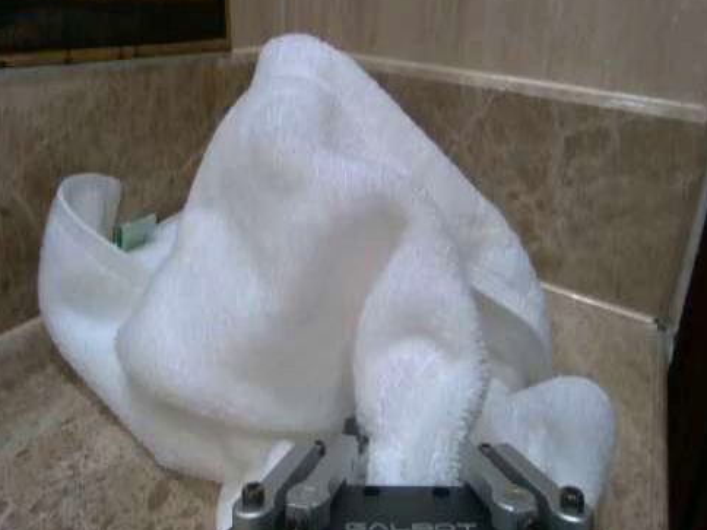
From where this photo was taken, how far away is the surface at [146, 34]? 344 millimeters
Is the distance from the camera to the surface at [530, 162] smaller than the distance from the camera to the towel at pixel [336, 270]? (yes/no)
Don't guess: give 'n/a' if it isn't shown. No
